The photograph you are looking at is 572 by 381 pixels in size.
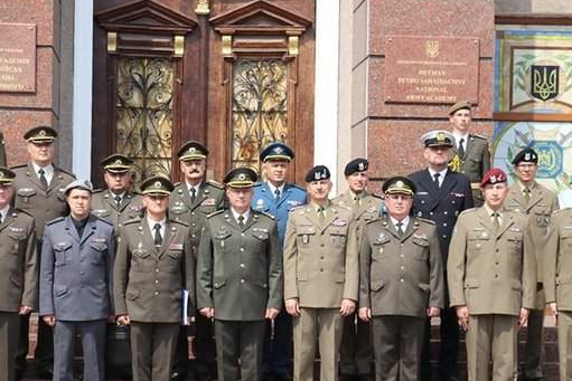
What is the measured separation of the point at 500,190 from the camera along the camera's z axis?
784cm

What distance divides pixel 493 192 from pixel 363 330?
4.67ft

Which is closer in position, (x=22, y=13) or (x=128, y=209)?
(x=128, y=209)

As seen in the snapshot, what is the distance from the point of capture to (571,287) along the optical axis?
774 centimetres

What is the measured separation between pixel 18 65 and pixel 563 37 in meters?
5.36

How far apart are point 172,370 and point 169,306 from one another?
0.56m

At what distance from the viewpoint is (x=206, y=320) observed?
8116 mm

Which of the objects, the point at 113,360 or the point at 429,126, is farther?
the point at 429,126

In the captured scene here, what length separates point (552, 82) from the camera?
11.1 m

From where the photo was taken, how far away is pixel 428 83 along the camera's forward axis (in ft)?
33.1

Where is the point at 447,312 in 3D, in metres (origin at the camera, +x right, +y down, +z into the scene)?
(1.20, 0.91, 8.19)

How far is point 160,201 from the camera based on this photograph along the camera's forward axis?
775cm

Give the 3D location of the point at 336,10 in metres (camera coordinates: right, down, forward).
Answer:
(0.50, -1.77, 10.89)

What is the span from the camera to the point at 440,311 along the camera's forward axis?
8.18 m

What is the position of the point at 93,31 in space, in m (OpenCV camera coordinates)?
(-1.91, -1.58, 10.99)

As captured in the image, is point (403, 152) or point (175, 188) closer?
point (175, 188)

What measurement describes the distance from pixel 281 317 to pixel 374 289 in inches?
33.5

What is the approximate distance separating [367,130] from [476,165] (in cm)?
141

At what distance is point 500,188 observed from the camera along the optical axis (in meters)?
7.84

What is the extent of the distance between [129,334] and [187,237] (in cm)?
83

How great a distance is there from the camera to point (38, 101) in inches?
387
